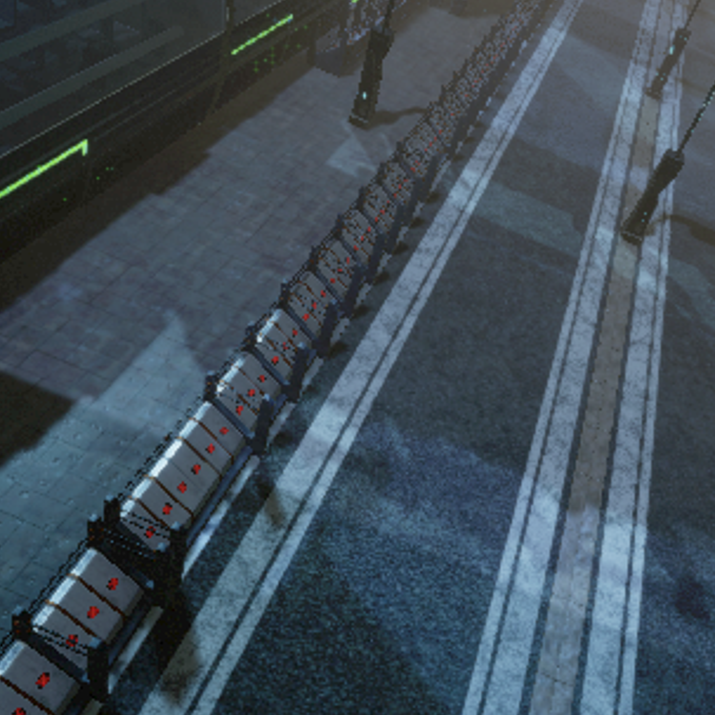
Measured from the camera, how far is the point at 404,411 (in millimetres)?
12884

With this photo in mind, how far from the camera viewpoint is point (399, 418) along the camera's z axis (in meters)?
12.7

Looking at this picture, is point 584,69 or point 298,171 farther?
point 584,69

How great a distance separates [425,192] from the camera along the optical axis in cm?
1737

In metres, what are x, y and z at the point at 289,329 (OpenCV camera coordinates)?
(-1.05, -0.49, 12.86)

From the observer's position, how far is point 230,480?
36.3 feet

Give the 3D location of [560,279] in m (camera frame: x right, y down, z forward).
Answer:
(4.69, -1.79, 16.70)

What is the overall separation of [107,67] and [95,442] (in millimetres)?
6628

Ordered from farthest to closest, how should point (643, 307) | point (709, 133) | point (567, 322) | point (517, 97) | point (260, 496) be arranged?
point (709, 133)
point (517, 97)
point (643, 307)
point (567, 322)
point (260, 496)

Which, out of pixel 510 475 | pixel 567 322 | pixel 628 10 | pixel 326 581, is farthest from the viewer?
pixel 628 10

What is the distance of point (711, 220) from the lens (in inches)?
809

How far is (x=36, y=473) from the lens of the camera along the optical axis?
10.8 meters

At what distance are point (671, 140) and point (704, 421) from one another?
1341cm

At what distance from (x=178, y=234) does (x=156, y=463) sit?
5.91m

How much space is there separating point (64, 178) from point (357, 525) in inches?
304

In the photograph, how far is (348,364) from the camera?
44.0 ft

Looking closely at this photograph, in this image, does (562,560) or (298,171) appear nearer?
(562,560)

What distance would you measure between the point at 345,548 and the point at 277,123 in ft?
38.0

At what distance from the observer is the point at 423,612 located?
10358mm

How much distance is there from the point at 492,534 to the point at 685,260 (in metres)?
11.0

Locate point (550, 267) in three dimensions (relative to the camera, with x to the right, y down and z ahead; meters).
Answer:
(4.54, -2.09, 16.95)

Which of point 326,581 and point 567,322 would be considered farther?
point 567,322

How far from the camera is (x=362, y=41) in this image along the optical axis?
21943 millimetres
